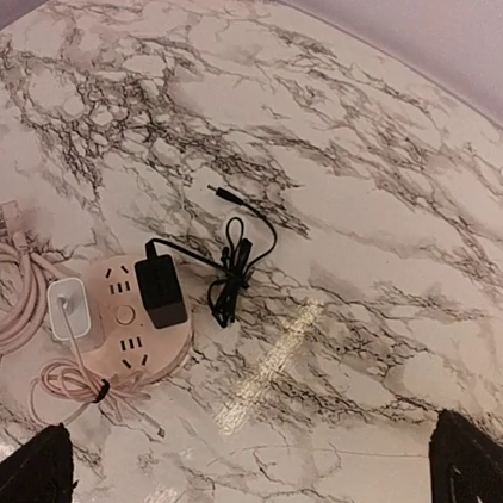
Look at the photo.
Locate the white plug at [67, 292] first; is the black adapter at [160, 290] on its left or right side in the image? Right
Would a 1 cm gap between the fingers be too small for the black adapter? Yes
